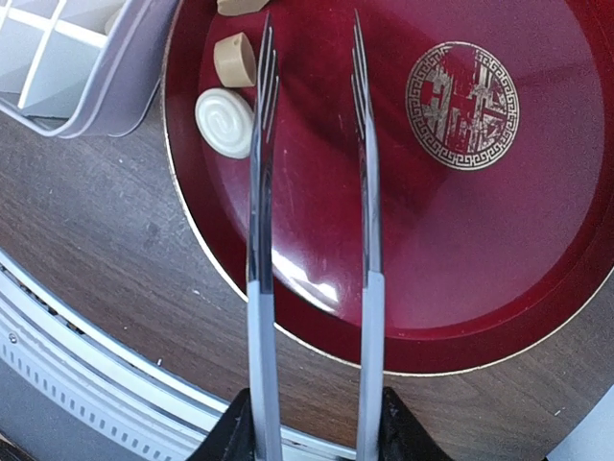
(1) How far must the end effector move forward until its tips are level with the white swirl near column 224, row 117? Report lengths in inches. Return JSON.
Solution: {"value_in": 3.5}
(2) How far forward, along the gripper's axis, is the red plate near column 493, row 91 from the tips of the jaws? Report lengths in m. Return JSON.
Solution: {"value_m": 0.105}
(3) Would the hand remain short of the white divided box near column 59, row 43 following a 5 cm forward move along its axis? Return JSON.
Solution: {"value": true}
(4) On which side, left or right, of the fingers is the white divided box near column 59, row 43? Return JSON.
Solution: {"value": "left"}
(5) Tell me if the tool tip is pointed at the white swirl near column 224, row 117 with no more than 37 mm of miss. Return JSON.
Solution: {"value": false}
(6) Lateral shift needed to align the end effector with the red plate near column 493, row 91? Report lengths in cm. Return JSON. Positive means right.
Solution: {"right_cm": 9.8}
